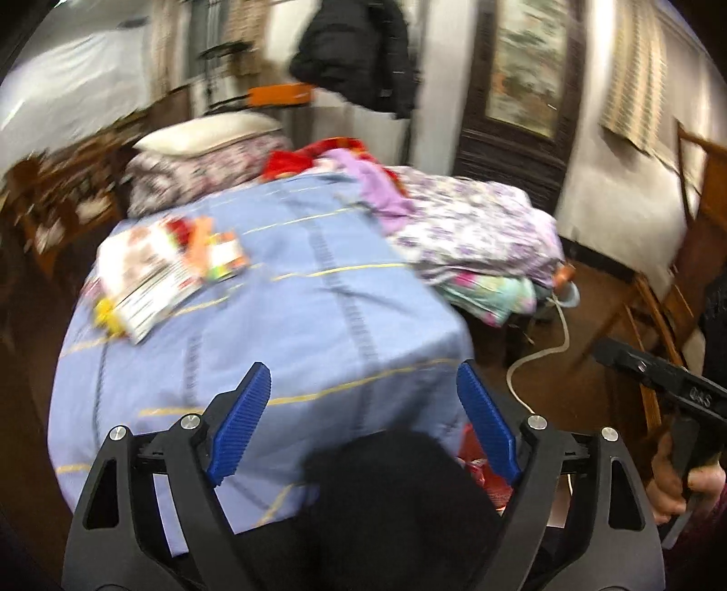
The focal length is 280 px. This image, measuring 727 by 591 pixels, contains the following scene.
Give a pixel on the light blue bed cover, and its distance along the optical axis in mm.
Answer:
(291,309), 281 mm

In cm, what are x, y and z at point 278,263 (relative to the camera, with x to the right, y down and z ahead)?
(-10.6, -3.4, 33.5)

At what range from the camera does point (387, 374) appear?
0.252 metres

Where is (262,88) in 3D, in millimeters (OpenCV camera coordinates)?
(-592, -1176, 1241)

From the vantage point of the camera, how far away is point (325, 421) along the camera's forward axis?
24.3 cm

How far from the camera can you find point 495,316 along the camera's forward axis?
690 millimetres

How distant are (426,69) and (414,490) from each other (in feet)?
5.679

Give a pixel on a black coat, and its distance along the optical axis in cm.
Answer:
(359,50), 71.3 cm

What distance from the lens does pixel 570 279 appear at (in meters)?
0.901

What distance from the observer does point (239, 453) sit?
0.075 meters

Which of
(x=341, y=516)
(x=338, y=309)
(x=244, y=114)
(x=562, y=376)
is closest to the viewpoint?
(x=341, y=516)

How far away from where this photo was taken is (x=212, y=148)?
95.2 cm

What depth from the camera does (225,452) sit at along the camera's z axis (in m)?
0.065

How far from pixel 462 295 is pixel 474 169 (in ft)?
2.741

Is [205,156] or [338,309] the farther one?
[205,156]

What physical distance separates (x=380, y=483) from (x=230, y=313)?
0.208 m

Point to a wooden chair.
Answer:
(663, 324)

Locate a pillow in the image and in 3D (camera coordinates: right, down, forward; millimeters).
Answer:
(205,132), at (-694, -689, 931)

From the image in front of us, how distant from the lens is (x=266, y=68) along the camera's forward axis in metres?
1.429

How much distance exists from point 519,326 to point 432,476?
35.72 inches

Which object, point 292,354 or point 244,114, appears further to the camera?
point 244,114
